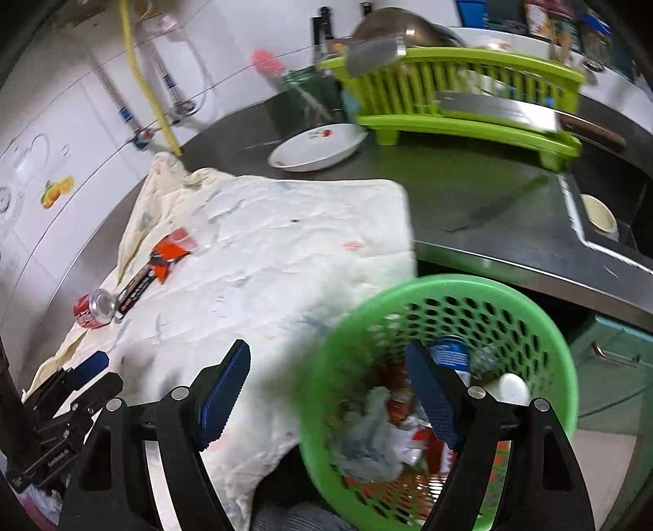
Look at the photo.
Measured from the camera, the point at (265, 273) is 26.9 cm away.
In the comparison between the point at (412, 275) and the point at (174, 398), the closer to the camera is the point at (174, 398).
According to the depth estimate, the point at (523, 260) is 19.5 cm from the camera.
